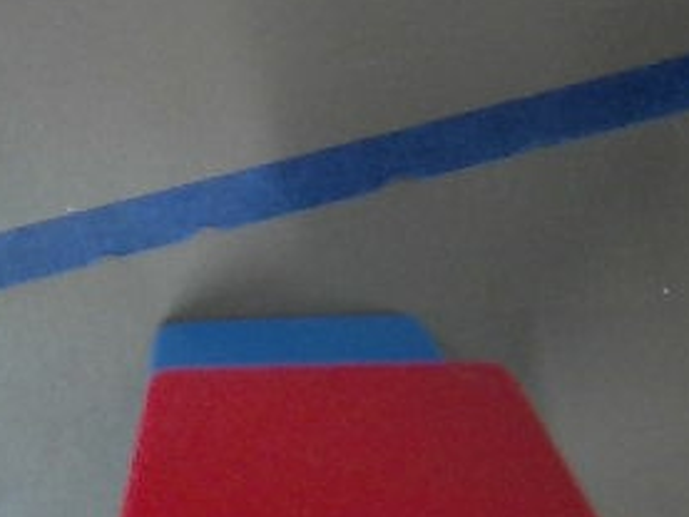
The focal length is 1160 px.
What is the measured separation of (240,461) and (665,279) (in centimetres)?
11.5

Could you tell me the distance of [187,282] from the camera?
0.21m

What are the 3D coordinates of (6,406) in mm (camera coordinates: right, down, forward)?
(-63, 28, 213)

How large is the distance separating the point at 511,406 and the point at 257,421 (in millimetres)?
33

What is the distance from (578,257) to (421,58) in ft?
0.16

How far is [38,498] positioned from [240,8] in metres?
0.10

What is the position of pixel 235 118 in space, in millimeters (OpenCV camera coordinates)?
(-19, -25, 204)

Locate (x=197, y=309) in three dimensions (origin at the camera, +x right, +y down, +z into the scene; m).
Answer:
(-0.027, 0.009, 0.212)

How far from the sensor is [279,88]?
0.20 m

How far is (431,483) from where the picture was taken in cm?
13.0

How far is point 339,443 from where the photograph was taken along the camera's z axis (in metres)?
0.14

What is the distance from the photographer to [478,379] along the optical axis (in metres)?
0.16

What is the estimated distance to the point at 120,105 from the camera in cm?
20.1

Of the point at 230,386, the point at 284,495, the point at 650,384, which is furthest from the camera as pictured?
the point at 650,384

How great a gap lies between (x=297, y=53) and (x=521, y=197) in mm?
49

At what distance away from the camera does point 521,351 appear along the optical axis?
22.2 cm

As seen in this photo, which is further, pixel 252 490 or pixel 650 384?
pixel 650 384

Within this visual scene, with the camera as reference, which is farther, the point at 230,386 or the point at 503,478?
the point at 230,386

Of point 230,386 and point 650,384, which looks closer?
point 230,386

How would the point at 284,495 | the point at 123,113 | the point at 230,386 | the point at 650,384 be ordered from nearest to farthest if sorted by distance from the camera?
the point at 284,495
the point at 230,386
the point at 123,113
the point at 650,384

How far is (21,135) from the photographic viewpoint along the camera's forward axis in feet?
0.66

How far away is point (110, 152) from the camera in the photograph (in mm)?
203
